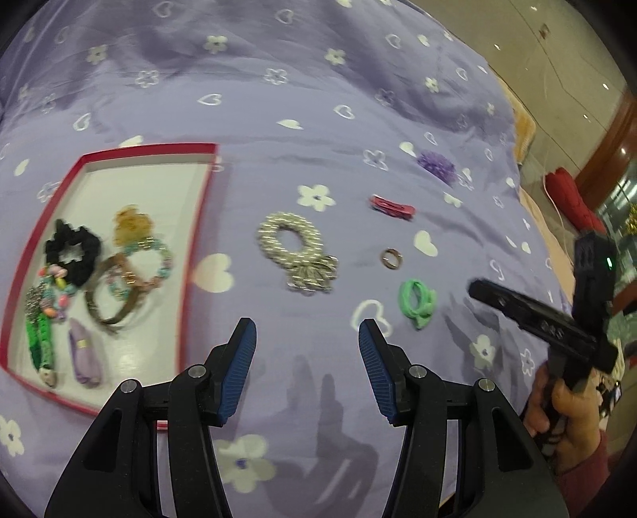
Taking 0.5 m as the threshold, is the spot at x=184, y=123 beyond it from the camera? nope
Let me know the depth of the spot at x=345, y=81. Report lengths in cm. Its depth is about 41.8 cm.
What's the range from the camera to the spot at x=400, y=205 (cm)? The camera is 29.8 cm from the spot at x=400, y=205.
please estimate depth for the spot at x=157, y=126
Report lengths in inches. That's 11.0 in.
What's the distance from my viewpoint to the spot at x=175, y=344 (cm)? Approximately 15.9 cm.
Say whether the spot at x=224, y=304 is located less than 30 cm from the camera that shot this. yep
